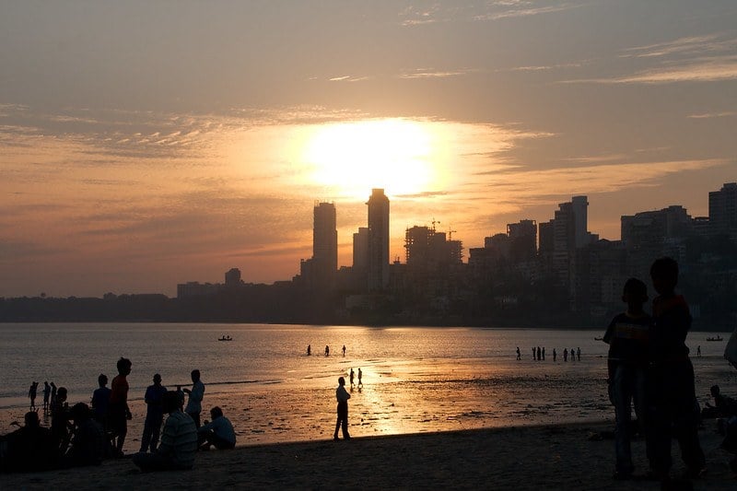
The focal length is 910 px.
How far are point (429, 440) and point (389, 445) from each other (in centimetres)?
143

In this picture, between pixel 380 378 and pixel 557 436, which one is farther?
pixel 380 378

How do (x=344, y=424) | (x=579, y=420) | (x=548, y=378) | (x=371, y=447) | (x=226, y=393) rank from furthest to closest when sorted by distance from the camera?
(x=548, y=378)
(x=226, y=393)
(x=579, y=420)
(x=344, y=424)
(x=371, y=447)

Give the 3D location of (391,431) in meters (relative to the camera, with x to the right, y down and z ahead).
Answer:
(0.77, 6.07, 29.80)

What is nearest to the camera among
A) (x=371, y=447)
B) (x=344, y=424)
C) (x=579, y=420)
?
(x=371, y=447)

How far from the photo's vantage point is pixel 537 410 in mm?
38594

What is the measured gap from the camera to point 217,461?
1595 centimetres

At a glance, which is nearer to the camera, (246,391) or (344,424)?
(344,424)

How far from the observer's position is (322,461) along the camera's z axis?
15938 mm

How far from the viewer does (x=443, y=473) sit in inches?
517

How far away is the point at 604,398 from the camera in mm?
43969

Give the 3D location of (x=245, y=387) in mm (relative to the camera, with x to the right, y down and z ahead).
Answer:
(-8556, 9869, 63531)

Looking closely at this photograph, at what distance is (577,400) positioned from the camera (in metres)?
43.4

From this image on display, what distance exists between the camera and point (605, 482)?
10.7 meters

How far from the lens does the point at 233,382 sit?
70438mm

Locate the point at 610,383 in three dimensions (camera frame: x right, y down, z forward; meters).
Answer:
(2.77, 1.58, 10.46)

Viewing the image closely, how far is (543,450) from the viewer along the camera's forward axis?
1641 cm

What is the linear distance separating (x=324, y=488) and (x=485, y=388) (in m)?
44.7

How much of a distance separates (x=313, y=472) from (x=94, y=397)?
237 inches

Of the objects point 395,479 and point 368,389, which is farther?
point 368,389

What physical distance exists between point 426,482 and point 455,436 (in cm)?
1037

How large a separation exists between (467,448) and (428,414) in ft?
65.0

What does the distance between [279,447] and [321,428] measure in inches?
420
